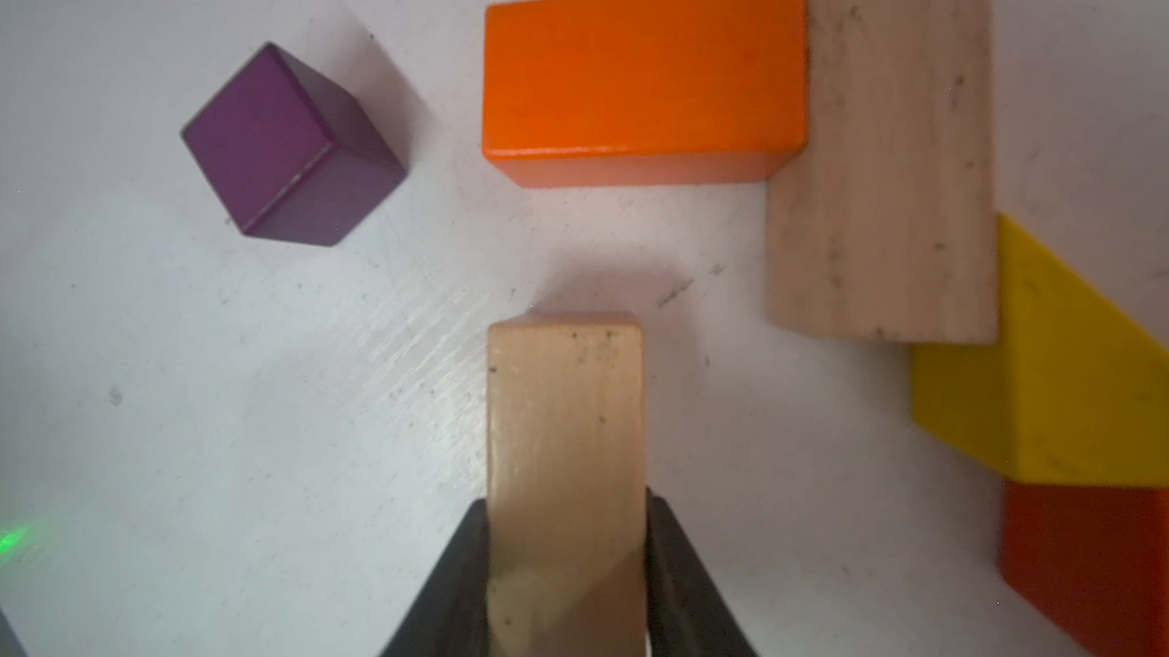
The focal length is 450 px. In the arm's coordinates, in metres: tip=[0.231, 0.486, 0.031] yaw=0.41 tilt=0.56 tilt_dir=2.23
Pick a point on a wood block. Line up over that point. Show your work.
Wood block: pixel (562, 395)
Going straight down, the gripper lands at: (578, 523)
Gap right in the image ~ -0.001 m
Gap up in the image ~ 0.028 m
Image right, in the arm's axes = (cos(yaw), sin(yaw)) = (cos(0.41), sin(0.41)) = (0.917, 0.399)
Image up, in the arm's axes = (-sin(yaw), cos(yaw)) = (-0.399, 0.917)
Move = gap right * image right + gap up * image up = -0.001 * (0.917, 0.399) + 0.028 * (-0.399, 0.917) = (-0.012, 0.025) m
Target = tip + move = (0.231, 0.486) + (-0.012, 0.025) = (0.219, 0.511) m
Length of the move = sqrt((-0.012)**2 + 0.025**2) = 0.028 m
Already lined up (within 0.02 m)? 0.028 >= 0.02, so no
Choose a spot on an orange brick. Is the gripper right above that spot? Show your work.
Orange brick: pixel (639, 78)
Going straight down, the gripper lands at: (578, 523)
Gap right in the image ~ 0.013 m
Gap up in the image ~ 0.082 m
Image right, in the arm's axes = (cos(yaw), sin(yaw)) = (cos(0.41), sin(0.41)) = (0.917, 0.399)
Image up, in the arm's axes = (-sin(yaw), cos(yaw)) = (-0.399, 0.917)
Move = gap right * image right + gap up * image up = 0.013 * (0.917, 0.399) + 0.082 * (-0.399, 0.917) = (-0.021, 0.080) m
Target = tip + move = (0.231, 0.486) + (-0.021, 0.080) = (0.210, 0.566) m
Length of the move = sqrt((-0.021)**2 + 0.080**2) = 0.083 m
Lined up (within 0.02 m)? 0.083 >= 0.02, so no
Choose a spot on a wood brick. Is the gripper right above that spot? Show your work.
Wood brick: pixel (885, 155)
Going straight down, the gripper lands at: (578, 523)
Gap right in the image ~ 0.054 m
Gap up in the image ~ 0.067 m
Image right, in the arm's axes = (cos(yaw), sin(yaw)) = (cos(0.41), sin(0.41)) = (0.917, 0.399)
Image up, in the arm's axes = (-sin(yaw), cos(yaw)) = (-0.399, 0.917)
Move = gap right * image right + gap up * image up = 0.054 * (0.917, 0.399) + 0.067 * (-0.399, 0.917) = (0.023, 0.083) m
Target = tip + move = (0.231, 0.486) + (0.023, 0.083) = (0.254, 0.569) m
Length of the move = sqrt(0.023**2 + 0.083**2) = 0.086 m
Lined up (within 0.02 m)? 0.086 >= 0.02, so no
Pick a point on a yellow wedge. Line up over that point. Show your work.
Yellow wedge: pixel (1067, 378)
Going straight down, the gripper lands at: (578, 523)
Gap right in the image ~ 0.081 m
Gap up in the image ~ 0.033 m
Image right, in the arm's axes = (cos(yaw), sin(yaw)) = (cos(0.41), sin(0.41)) = (0.917, 0.399)
Image up, in the arm's axes = (-sin(yaw), cos(yaw)) = (-0.399, 0.917)
Move = gap right * image right + gap up * image up = 0.081 * (0.917, 0.399) + 0.033 * (-0.399, 0.917) = (0.061, 0.063) m
Target = tip + move = (0.231, 0.486) + (0.061, 0.063) = (0.292, 0.549) m
Length of the move = sqrt(0.061**2 + 0.063**2) = 0.088 m
Already lined up (within 0.02 m)? 0.088 >= 0.02, so no
